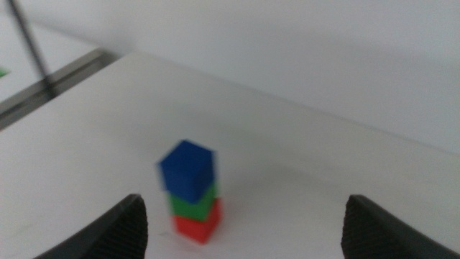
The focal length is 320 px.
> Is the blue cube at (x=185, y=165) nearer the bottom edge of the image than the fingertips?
Nope.
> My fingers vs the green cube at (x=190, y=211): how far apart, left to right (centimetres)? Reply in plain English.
Compared with the fingertips, the green cube at (x=190, y=211) sits off to the side by 5.6 cm left.
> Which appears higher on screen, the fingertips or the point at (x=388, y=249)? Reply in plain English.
The fingertips are higher in the camera image.
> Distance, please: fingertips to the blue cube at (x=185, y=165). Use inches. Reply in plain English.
The gap from the gripper tips to the blue cube at (x=185, y=165) is around 10.2 in.
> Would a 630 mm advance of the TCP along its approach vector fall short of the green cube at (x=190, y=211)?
nope
